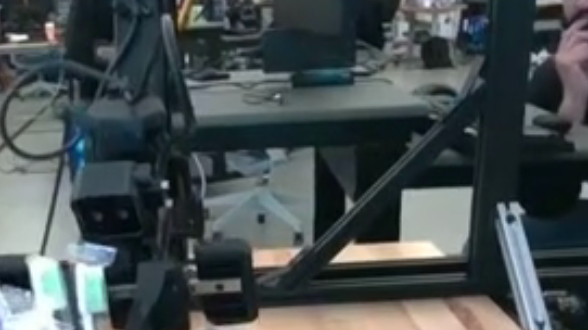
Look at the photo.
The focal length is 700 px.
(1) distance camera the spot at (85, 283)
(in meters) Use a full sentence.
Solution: Relative to the camera, the spot at (85, 283) sits at a depth of 0.369 meters.
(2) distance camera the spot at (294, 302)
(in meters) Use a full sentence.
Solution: From where the picture was taken, the spot at (294, 302) is about 0.658 meters away.
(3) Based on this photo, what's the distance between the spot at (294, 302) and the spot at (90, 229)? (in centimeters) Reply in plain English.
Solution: Straight-line distance, the spot at (294, 302) to the spot at (90, 229): 26.6 centimeters.
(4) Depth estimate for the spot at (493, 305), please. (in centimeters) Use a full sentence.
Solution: The distance from the camera to the spot at (493, 305) is 65.2 centimeters.
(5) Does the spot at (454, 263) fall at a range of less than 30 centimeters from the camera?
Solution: no
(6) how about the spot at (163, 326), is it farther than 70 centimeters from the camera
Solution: no
